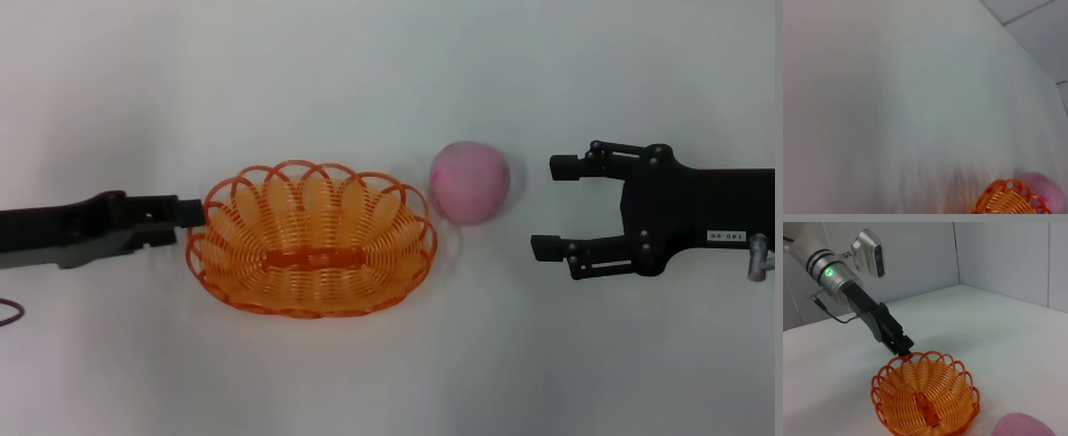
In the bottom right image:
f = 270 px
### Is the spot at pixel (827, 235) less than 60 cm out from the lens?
no

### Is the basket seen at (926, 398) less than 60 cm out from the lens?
yes

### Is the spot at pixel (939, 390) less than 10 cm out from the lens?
no

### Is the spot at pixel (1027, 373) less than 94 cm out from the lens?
yes

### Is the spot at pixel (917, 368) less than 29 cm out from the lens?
no

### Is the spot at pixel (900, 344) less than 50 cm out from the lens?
yes

